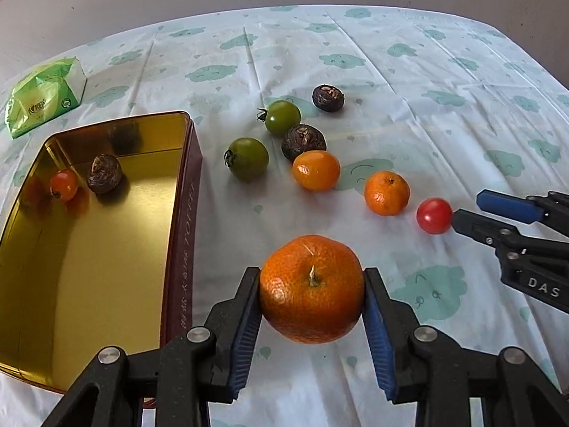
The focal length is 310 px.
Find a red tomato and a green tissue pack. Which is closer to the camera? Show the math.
Red tomato: at (435, 213), depth ≈ 23.4 cm
Green tissue pack: at (63, 85), depth ≈ 30.2 cm
Comparison: 23.4 < 30.2
Answer: red tomato
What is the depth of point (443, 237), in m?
0.248
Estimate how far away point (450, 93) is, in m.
0.388
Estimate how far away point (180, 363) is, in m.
0.061
